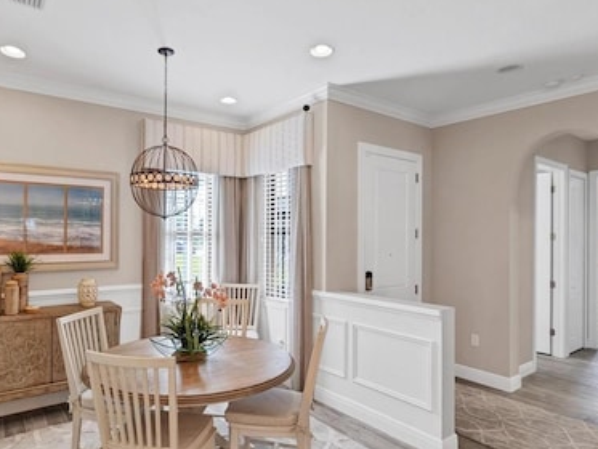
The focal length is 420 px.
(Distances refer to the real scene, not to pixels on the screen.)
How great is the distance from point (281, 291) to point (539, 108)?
3.02 metres

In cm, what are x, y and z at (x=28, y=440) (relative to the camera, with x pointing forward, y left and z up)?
(292, 200, -158)

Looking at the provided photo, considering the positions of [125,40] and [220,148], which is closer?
[125,40]

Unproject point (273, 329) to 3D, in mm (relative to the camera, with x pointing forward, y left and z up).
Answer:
(4432, 290, -1109)

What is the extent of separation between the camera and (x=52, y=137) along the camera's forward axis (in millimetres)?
3613

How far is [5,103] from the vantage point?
3.38 meters

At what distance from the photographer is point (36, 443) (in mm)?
2873

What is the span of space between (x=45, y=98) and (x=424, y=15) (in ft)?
10.3

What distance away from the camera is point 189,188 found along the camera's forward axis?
117 inches

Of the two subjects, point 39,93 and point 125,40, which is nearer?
point 125,40

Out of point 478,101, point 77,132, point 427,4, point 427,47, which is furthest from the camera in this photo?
point 478,101

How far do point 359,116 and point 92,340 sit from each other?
3057 millimetres

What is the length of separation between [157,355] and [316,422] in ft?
5.06

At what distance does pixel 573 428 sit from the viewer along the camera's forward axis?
11.4 ft

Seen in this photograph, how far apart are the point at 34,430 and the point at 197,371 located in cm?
180

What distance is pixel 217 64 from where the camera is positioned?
10.8 ft

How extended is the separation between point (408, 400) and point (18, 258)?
10.7ft

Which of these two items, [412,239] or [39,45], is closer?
[39,45]

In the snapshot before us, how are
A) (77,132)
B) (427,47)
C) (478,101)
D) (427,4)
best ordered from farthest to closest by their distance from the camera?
(478,101)
(77,132)
(427,47)
(427,4)

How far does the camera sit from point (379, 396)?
11.1 feet

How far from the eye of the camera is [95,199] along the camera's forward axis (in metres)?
3.80

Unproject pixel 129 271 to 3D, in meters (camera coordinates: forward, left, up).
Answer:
(4.00, 1.68, -0.46)

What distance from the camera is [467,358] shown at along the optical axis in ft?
15.1
